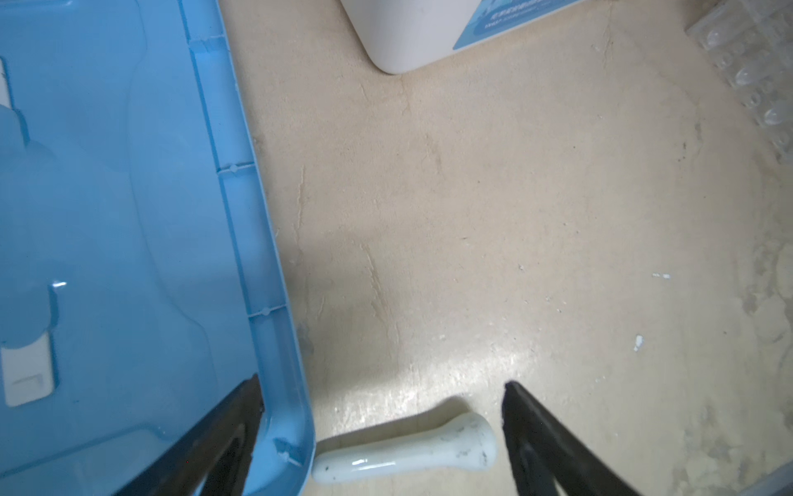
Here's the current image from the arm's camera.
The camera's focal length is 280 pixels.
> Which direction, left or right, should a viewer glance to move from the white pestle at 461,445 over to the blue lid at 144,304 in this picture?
Left.
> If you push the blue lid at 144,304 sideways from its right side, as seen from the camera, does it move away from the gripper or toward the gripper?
Away from the gripper.
